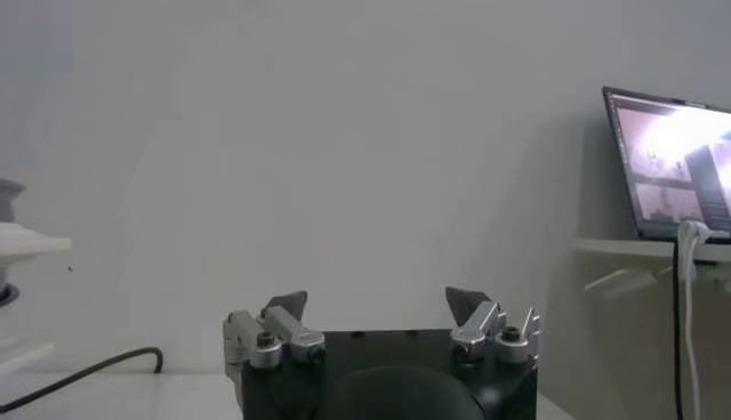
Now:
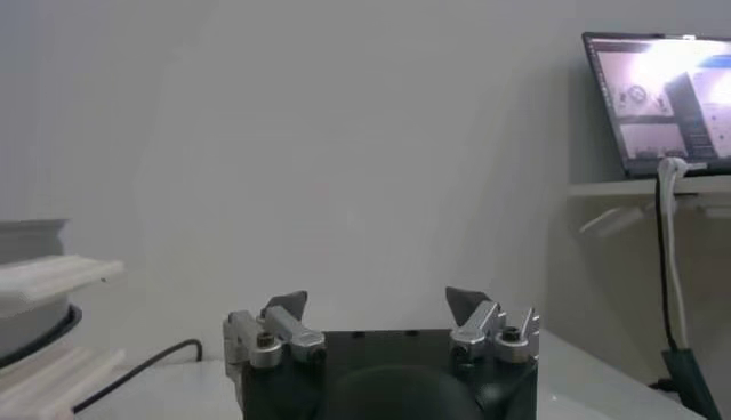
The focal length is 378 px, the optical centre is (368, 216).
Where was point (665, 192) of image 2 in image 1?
[684, 256]
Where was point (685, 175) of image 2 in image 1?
[707, 241]
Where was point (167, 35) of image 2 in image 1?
[186, 31]
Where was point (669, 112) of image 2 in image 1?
[688, 178]
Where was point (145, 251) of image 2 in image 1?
[122, 245]
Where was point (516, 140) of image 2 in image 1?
[527, 186]
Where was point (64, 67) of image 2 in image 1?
[77, 47]
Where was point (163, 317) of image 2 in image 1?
[128, 319]
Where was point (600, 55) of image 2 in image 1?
[619, 111]
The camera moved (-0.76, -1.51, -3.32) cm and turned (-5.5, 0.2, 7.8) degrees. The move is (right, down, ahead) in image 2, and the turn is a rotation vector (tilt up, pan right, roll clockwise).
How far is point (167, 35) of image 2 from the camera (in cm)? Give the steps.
Match in image 1: (186, 31)
Lens distortion: small
Corrected for the turn = (186, 31) rotated by (5.5, -0.2, -7.8) degrees = (148, 12)
Parallax in y = 12 − 35 = -23 px
Pixels from centre = 12 − 216 = -204 px
Depth = (focal length × move down − pixels from centre × move ahead) / parallax = (378 × (-1.51) − (-204) × (-3.32)) / (-23) = (-570.78 − 677.28) / (-23) = -1248.06 / (-23) = 54.3 cm
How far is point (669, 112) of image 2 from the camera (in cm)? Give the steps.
Match in image 1: (688, 178)
Lens distortion: small
Corrected for the turn = (688, 178) rotated by (5.5, -0.2, -7.8) degrees = (681, 97)
Parallax in y = 97 − 112 = -15 px
Pixels from centre = 97 − 216 = -119 px
Depth = (focal length × move down − pixels from centre × move ahead) / parallax = (378 × (-1.51) − (-119) × (-3.32)) / (-15) = (-570.78 − 395.08) / (-15) = -965.86 / (-15) = 64.4 cm
